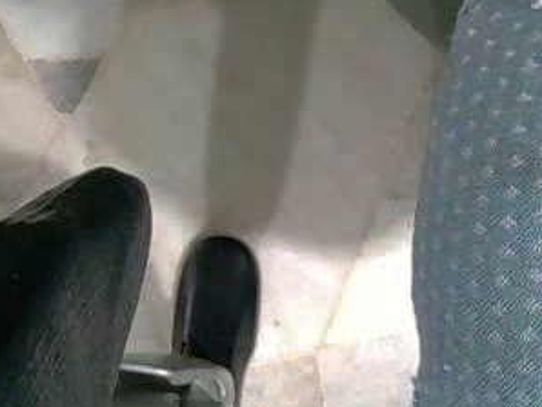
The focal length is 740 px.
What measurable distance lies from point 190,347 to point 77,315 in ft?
1.839

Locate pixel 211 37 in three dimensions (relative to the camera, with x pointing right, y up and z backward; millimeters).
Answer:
(-51, 146, -647)

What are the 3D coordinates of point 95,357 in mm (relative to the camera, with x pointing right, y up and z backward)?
(-19, -17, -83)

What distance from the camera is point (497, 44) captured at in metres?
0.172

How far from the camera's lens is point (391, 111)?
2.120 feet

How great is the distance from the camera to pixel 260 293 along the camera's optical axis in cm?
66.8

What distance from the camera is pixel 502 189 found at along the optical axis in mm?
164

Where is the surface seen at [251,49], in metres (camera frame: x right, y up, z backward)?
(-0.017, 0.135, -0.646)

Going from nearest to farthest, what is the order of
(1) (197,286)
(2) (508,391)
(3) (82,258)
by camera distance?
(3) (82,258)
(2) (508,391)
(1) (197,286)

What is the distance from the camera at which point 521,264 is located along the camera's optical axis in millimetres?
158

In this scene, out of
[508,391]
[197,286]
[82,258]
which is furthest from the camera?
[197,286]

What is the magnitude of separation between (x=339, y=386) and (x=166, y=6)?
36.9 cm

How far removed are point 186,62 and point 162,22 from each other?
0.133ft

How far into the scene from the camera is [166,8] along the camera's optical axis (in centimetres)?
64.6

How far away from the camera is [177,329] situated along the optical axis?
646 millimetres

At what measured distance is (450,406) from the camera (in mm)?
184

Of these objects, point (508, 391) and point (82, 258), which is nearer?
point (82, 258)

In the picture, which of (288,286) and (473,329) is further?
(288,286)

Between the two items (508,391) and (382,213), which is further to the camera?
(382,213)

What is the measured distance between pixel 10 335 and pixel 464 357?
132 mm

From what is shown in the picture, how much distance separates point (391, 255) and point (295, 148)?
0.423 ft

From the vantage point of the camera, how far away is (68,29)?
2.129 ft

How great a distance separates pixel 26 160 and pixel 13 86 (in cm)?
6.5
